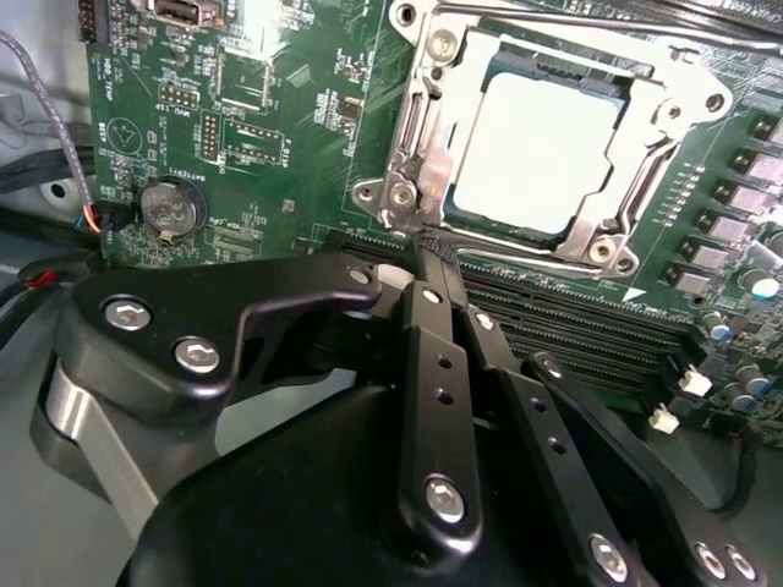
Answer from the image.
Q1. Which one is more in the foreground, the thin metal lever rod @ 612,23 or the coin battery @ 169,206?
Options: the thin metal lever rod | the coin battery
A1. the thin metal lever rod

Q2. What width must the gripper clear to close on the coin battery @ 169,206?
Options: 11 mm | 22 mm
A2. 22 mm

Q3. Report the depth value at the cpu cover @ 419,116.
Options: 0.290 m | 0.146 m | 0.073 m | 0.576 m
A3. 0.146 m

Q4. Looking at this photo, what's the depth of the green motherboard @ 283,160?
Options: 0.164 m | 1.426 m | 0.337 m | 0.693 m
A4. 0.164 m

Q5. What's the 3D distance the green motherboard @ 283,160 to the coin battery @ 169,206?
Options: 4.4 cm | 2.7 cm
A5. 4.4 cm

